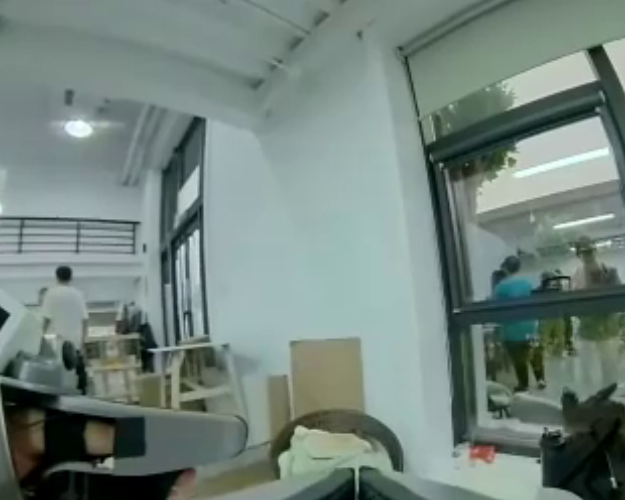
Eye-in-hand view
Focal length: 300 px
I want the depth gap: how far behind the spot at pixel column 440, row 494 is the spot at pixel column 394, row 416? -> 3.7 feet.
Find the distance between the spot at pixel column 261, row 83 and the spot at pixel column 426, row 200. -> 5.5 feet.
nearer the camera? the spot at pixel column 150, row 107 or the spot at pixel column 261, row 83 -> The spot at pixel column 261, row 83.
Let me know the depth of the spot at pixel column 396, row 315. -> 4.2 feet.
